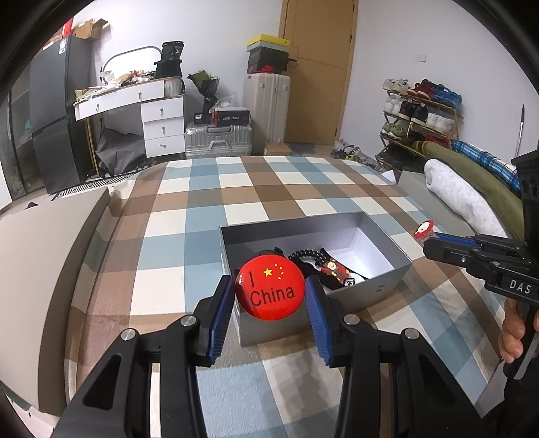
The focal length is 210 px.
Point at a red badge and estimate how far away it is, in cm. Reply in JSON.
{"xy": [270, 285], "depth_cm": 12.1}
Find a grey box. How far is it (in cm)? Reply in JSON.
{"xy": [352, 238], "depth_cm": 27.5}
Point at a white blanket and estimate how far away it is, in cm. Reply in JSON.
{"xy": [442, 180], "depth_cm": 34.5}
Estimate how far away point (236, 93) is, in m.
1.656
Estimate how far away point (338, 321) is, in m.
0.080
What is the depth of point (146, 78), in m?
1.040
